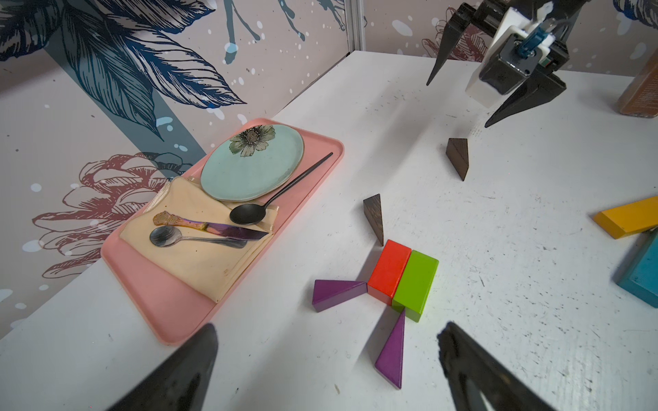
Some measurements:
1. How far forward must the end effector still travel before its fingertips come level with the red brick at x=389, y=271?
133 millimetres.
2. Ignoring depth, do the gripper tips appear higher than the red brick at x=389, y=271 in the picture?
No.
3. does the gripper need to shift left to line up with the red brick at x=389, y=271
No.
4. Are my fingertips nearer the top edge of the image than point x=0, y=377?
Yes.
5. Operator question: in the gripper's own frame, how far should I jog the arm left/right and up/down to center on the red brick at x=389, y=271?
69 millimetres right, 93 millimetres down.
